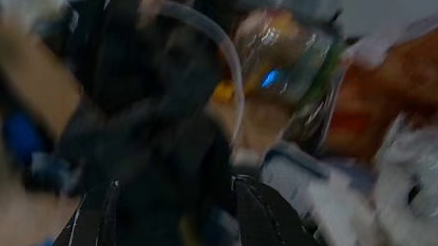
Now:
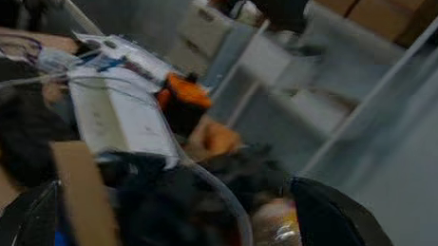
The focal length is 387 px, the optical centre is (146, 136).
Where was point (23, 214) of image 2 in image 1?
on the gripper
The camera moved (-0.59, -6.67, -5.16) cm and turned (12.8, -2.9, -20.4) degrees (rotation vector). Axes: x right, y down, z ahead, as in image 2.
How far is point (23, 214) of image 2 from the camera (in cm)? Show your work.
Same point in image 1: it moves with the camera, so can't triangulate
Depth by eye ≈ 8.6 cm
